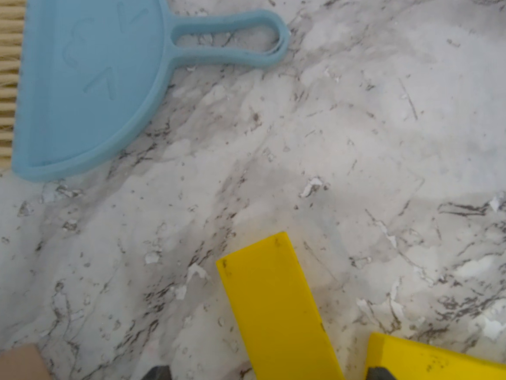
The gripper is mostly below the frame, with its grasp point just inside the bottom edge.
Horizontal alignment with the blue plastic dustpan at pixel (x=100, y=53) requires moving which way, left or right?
Left, as far as I can tell.
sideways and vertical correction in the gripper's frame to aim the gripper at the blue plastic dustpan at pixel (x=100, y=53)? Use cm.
The gripper should go 8 centimeters to the left and 9 centimeters up.
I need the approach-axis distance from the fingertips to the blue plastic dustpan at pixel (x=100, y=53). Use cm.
Approximately 9 centimeters.
